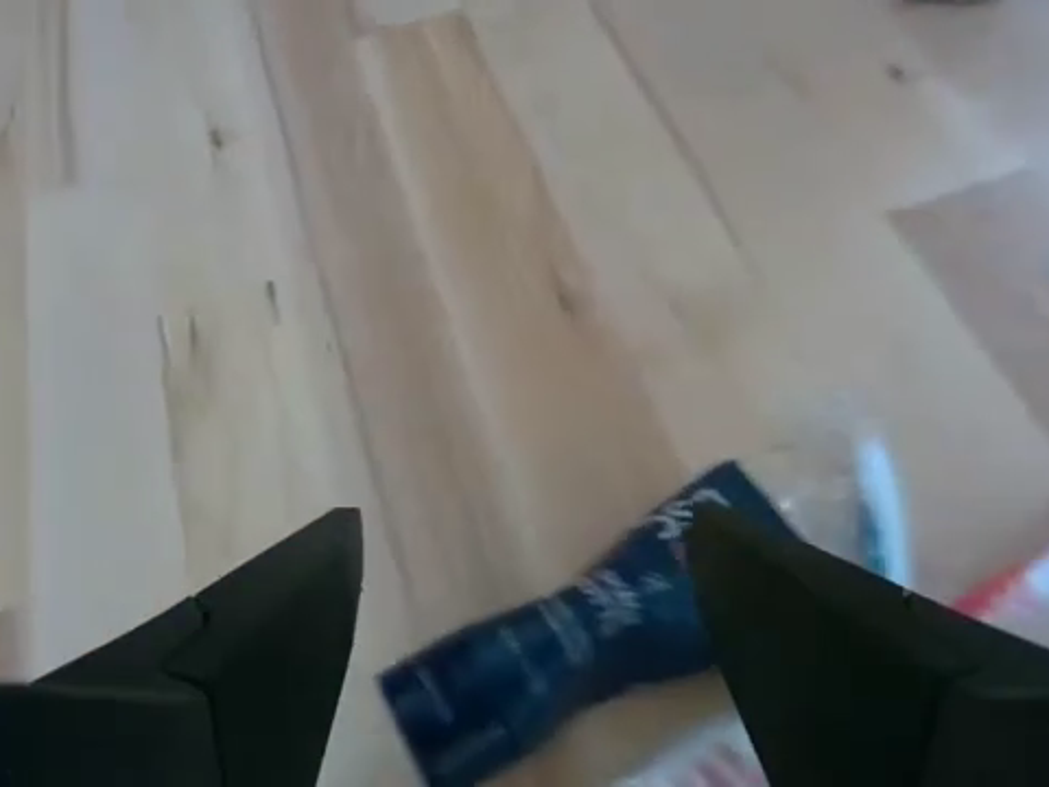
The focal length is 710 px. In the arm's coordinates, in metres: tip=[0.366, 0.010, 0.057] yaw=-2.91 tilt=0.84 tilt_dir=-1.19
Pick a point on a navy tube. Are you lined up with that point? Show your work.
Navy tube: at (580, 643)
Where the gripper would land if it went straight down: (553, 587)
Gap right in the image ≈ 0.005 m
Gap up in the image ≈ -0.011 m
Image right, in the arm's axes = (cos(yaw), sin(yaw)) = (cos(-2.91), sin(-2.91)) = (-0.973, -0.230)
Image up, in the arm's axes = (-sin(yaw), cos(yaw)) = (0.230, -0.973)
Move = gap right × image right + gap up × image up = 0.005 × (-0.973, -0.230) + (-0.011) × (0.230, -0.973) = (-0.007, 0.010) m
New position = tip + move = (0.366, 0.010) + (-0.007, 0.010) = (0.359, 0.020) m
Distance to move = √((-0.007)² + 0.010²) = 0.012 m
Lined up (within 0.02 m)? 0.012 < 0.02, so yes
